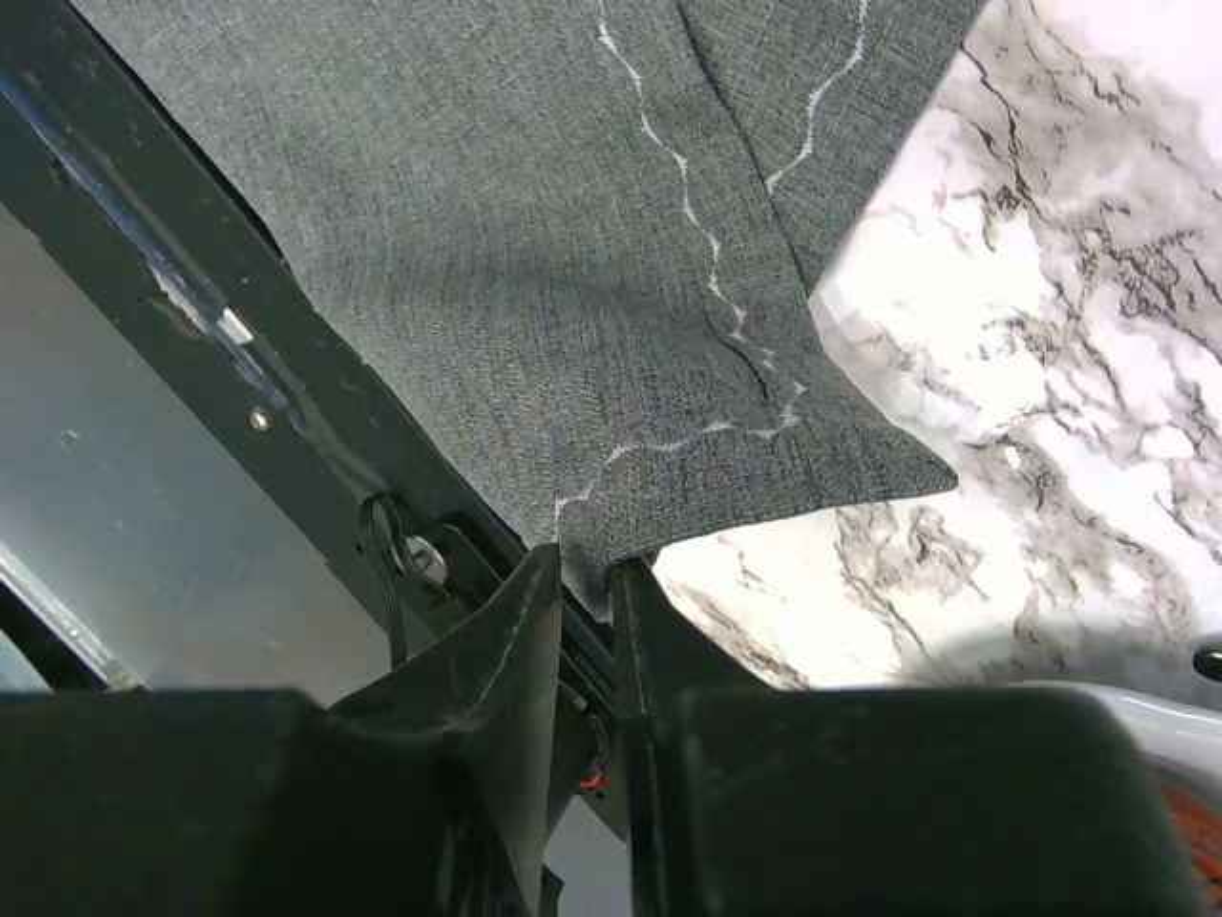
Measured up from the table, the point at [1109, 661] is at 0.0 centimetres.
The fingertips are 9.5 centimetres off the table.
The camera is 19.1 centimetres above the table.
